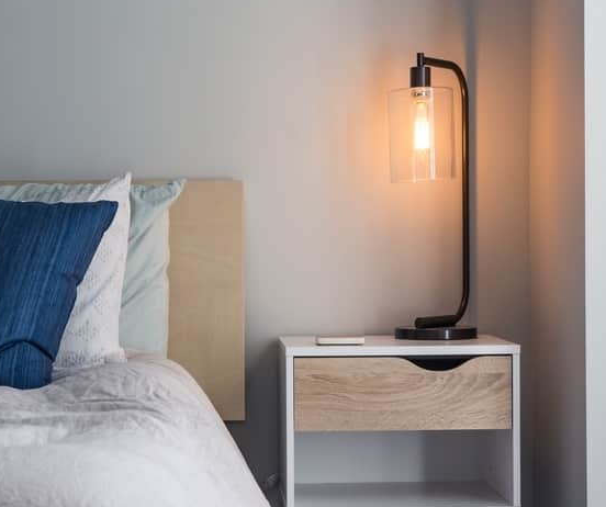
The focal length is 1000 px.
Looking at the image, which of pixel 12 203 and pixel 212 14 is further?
pixel 212 14

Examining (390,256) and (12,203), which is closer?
(12,203)

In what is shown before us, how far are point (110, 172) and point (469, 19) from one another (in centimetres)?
100

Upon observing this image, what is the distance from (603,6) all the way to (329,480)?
1.30 m

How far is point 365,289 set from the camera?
8.42 feet

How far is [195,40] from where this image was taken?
99.5 inches

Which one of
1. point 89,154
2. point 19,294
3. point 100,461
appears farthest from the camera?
point 89,154

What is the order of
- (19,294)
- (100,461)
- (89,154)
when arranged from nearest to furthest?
(100,461)
(19,294)
(89,154)

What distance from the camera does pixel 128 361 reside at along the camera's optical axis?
6.65 feet

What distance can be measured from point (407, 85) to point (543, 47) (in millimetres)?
341

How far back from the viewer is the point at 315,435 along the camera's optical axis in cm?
255

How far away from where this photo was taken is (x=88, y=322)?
2054 millimetres

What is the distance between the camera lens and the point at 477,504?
7.49 feet

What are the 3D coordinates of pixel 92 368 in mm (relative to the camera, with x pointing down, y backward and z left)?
(224, -1938, 411)

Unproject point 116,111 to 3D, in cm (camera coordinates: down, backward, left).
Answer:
(-36, -252, 47)

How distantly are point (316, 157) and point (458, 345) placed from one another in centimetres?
61

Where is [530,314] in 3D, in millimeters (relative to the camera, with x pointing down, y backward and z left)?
(153, -2576, -575)

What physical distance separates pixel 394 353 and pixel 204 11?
39.1 inches

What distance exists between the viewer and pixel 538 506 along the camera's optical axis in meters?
2.52

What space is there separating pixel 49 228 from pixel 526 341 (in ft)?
4.14

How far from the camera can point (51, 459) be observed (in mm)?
1049

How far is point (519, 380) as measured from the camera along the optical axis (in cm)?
236
